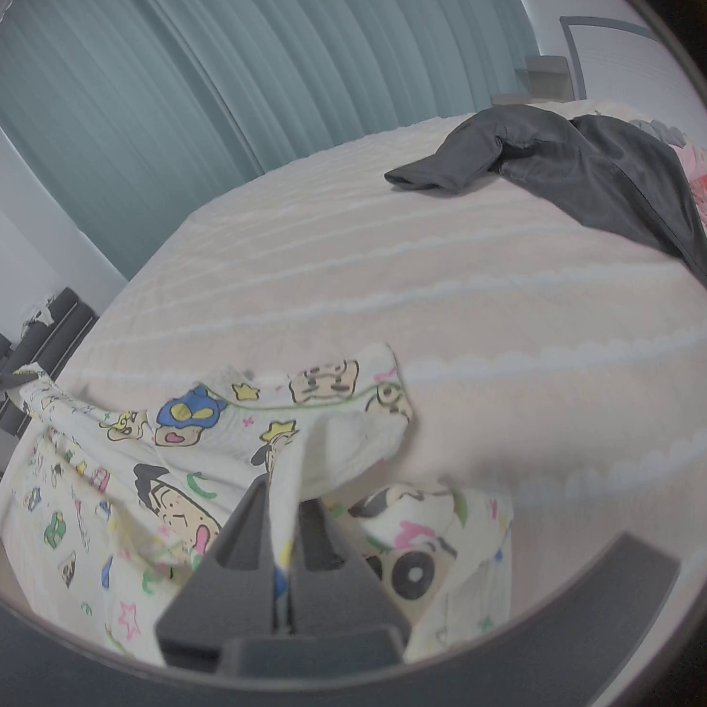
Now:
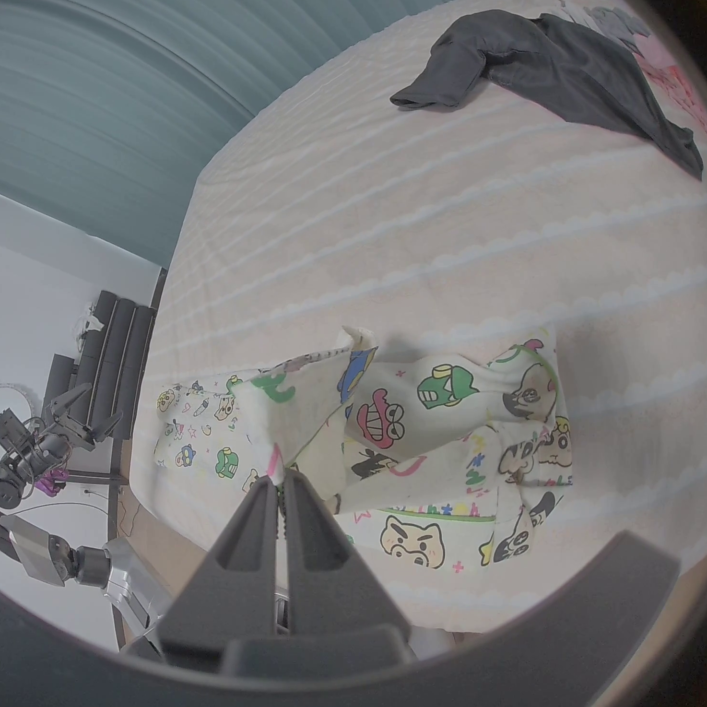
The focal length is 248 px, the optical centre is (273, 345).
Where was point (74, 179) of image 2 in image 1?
[86, 169]
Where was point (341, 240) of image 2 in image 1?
[268, 310]
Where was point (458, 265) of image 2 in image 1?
[401, 383]
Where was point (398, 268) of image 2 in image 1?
[317, 365]
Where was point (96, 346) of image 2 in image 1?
[37, 340]
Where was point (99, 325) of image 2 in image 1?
[49, 320]
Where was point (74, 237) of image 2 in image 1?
[64, 224]
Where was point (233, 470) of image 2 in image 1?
[57, 541]
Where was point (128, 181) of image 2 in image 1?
[133, 193]
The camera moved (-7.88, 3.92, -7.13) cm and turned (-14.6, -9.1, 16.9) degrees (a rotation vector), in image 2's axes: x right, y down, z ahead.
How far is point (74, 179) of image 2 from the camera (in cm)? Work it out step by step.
Match in image 1: (86, 169)
Lens distortion: too large to triangulate
Depth by eye ~ 132.4 cm
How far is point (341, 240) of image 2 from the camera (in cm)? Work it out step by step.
Match in image 1: (268, 310)
Lens distortion: too large to triangulate
Depth by eye ~ 32.4 cm
